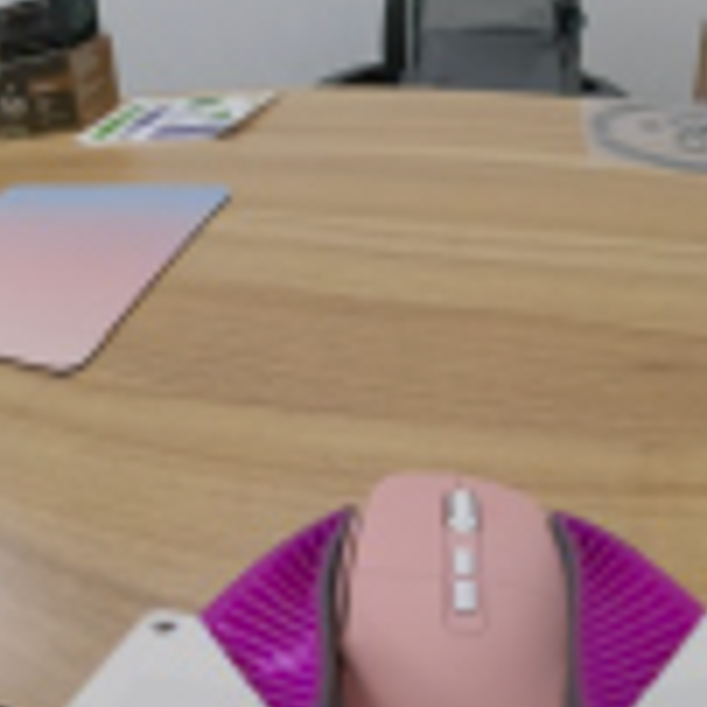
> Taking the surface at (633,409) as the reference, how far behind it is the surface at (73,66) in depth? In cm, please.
Just about 34 centimetres.
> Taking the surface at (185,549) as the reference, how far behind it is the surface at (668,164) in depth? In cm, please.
Just about 22 centimetres.
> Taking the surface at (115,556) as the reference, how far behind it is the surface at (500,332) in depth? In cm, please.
Just about 8 centimetres.
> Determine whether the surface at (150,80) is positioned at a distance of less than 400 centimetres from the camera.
Yes.
